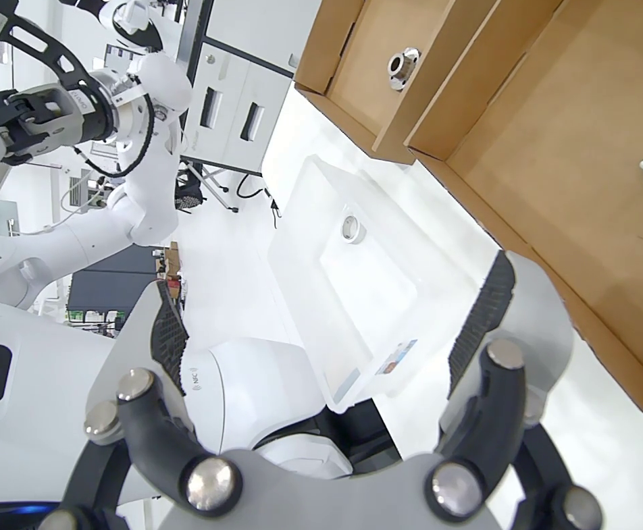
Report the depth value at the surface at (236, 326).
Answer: 107.8 in
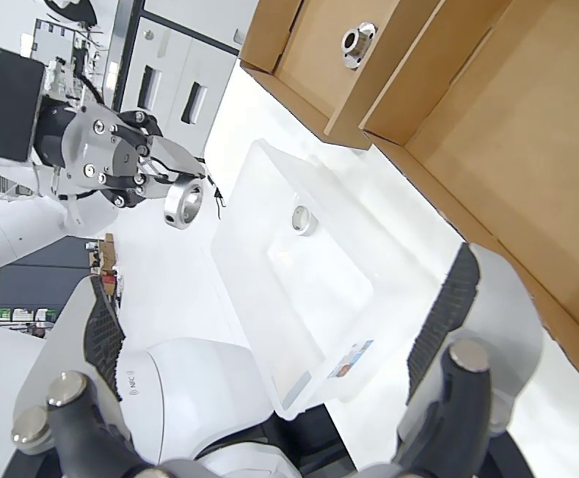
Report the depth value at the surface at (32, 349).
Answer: 16.6 in
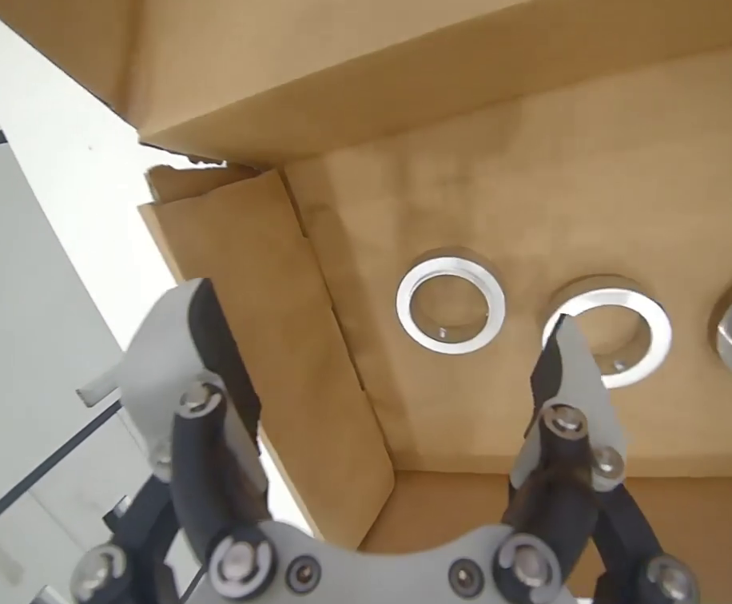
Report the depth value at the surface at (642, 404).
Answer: 6.9 in
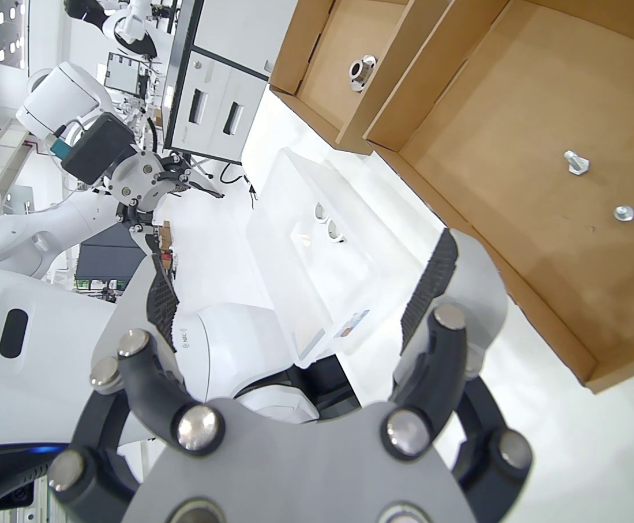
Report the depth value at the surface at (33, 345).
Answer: 12.8 in
